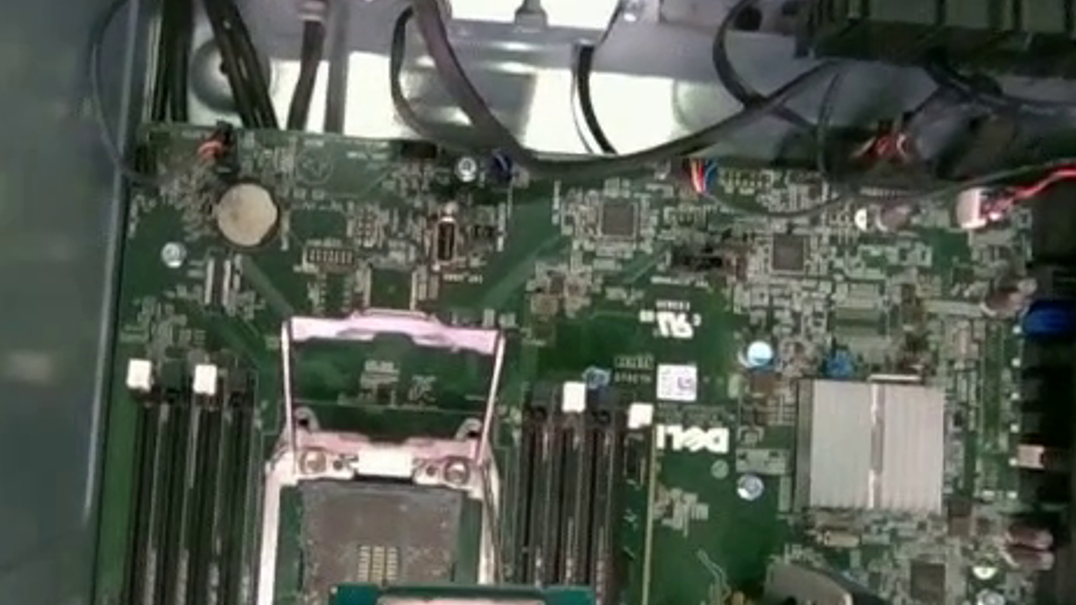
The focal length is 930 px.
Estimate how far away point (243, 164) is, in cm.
30.7
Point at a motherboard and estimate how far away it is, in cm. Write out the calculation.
Position in the image: (697, 396)
Opposite edges: (103, 458), (1017, 507)
Size in pixels = √((1017 − 103)² + (507 − 458)²) = 915 px
True size ≈ 30.2 cm
Distance = focal length × true size ÷ size in pixels = 930 × 30.2 ÷ 915 = 30.7 cm
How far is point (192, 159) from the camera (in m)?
0.31
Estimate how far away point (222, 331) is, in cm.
30.3
